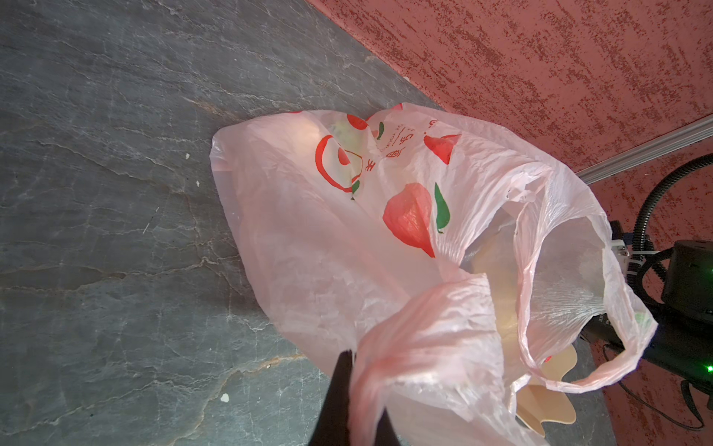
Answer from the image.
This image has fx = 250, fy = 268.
**Question:** Which one is more in the foreground, the point at <260, 339> or the point at <136, 382>?
**Answer:** The point at <136, 382>

**Question:** In the actual world, the point at <136, 84> is how far from the point at <497, 166>?
**Answer:** About 13.7 in

**Question:** Give me the depth of the point at <530, 15>.
**Answer:** About 17.7 in

**Question:** Which of these is closer to the viewer: the point at <136, 84> or the point at <236, 374>?
**Answer:** The point at <236, 374>

**Question:** What distance separates the point at <128, 299> from the camera?
**Answer:** About 7.7 in

**Question:** How far does the point at <136, 382> sit from the point at <128, 299>?
**Answer:** About 2.2 in

**Question:** distance from camera to the point at <497, 166>?
**Answer:** About 8.0 in

**Question:** How distant is the point at <530, 15> from the point at <236, 374>?
**Answer:** About 26.4 in

